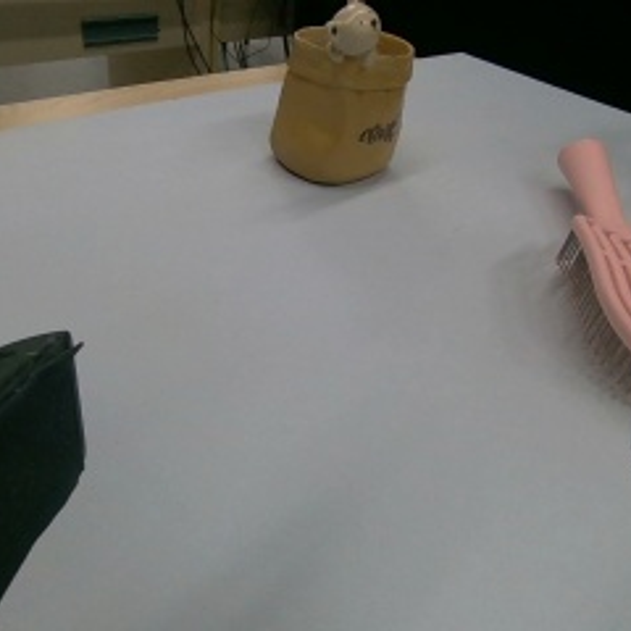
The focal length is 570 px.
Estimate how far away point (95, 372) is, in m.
0.21
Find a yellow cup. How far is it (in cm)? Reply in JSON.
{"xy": [340, 98], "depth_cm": 32.7}
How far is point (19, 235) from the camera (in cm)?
27.9
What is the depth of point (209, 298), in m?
0.26
